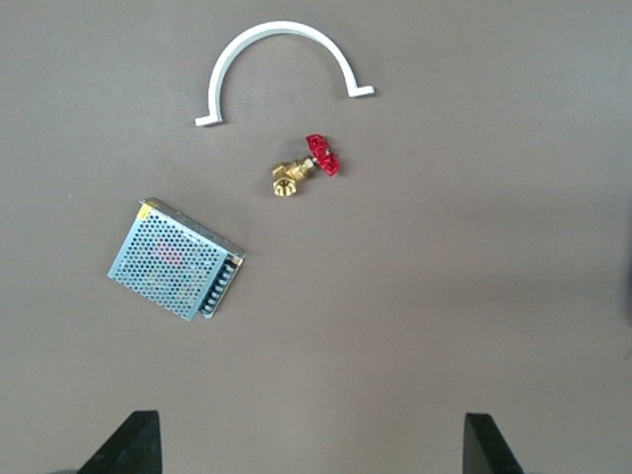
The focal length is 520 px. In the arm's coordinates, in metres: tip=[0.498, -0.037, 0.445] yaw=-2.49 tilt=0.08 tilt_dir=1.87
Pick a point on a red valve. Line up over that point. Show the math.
Red valve: at (327, 161)
Where the gripper would land: (346, 236)
Error right in the image ≈ -0.018 m
Error up in the image ≈ 0.088 m
Image right, in the arm's axes = (cos(yaw), sin(yaw)) = (cos(-2.49), sin(-2.49)) = (-0.795, -0.606)
Image up, in the arm's axes = (-sin(yaw), cos(yaw)) = (0.606, -0.795)
Move = error right × image right + error up × image up = -0.018 × (-0.795, -0.606) + 0.088 × (0.606, -0.795) = (0.068, -0.059) m
New position = tip + move = (0.498, -0.037) + (0.068, -0.059) = (0.566, -0.096) m
Distance to move = √(0.068² + (-0.059)²) = 0.090 m
Lined up already (within 0.02 m)? 0.090 ≥ 0.02, so no
